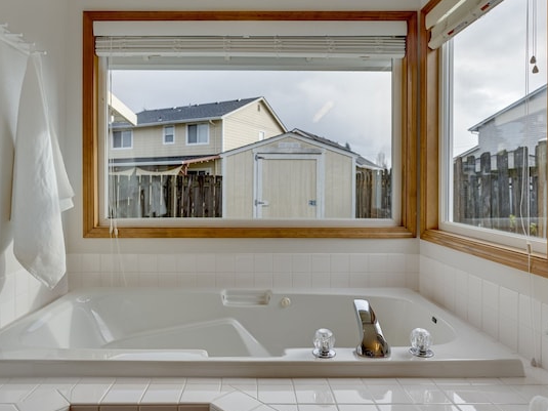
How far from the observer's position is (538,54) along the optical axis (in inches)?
60.8

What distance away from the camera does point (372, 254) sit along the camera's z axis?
2420mm

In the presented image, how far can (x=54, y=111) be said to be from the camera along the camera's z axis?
2.16 meters

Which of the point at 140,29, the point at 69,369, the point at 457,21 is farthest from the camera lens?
the point at 140,29

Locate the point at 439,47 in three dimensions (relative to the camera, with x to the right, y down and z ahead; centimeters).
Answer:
(86, -82, 227)

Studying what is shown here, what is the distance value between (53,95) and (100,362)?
1.44 meters

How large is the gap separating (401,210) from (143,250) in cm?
146

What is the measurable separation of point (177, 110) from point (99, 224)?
0.79 metres

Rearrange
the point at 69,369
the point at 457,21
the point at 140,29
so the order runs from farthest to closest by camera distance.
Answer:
the point at 140,29 > the point at 457,21 > the point at 69,369

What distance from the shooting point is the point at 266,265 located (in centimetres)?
238

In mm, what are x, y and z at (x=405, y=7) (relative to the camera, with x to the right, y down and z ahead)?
(714, -1079, 2376)

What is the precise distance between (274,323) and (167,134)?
3.96ft

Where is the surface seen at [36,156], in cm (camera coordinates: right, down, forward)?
(-98, -20, 174)

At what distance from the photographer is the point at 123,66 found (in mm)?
2419

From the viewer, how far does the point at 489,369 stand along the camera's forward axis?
4.65ft

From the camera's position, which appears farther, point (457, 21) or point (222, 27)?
point (222, 27)

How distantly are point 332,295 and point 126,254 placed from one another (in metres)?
1.14

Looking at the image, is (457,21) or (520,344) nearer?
(520,344)

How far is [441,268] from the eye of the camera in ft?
7.05

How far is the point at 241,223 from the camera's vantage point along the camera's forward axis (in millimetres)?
2431

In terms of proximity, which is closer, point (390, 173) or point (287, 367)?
point (287, 367)

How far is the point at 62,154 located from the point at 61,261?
73 centimetres

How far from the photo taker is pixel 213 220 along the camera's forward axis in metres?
2.44
